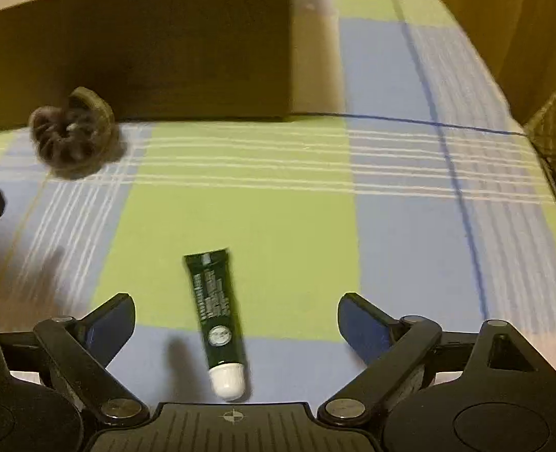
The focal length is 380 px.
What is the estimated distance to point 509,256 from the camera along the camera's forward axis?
21.0 centimetres

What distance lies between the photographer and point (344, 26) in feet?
1.178

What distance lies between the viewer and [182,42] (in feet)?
0.719

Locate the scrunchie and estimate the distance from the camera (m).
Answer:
(73, 147), 0.232 m

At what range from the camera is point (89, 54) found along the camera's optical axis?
222 mm

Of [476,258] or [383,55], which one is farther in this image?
[383,55]

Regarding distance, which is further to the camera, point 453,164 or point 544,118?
point 544,118

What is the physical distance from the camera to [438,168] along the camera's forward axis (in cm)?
25.1

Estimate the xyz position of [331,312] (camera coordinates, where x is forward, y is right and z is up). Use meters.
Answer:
(0.194, 0.028, -0.045)

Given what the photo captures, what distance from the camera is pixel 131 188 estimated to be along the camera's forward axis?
0.790 ft

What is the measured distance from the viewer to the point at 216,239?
21.9cm

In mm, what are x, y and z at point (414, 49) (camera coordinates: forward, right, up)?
(337, 141, 172)

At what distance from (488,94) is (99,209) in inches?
13.32

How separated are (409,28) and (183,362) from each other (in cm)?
38.8

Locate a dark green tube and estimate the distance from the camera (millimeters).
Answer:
[216,313], 180 millimeters

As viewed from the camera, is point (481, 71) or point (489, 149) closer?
point (489, 149)

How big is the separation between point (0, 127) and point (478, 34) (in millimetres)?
820

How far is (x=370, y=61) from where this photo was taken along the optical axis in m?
0.323

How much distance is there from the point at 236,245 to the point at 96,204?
0.101 metres

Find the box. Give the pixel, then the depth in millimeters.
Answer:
(132, 47), 221 millimeters
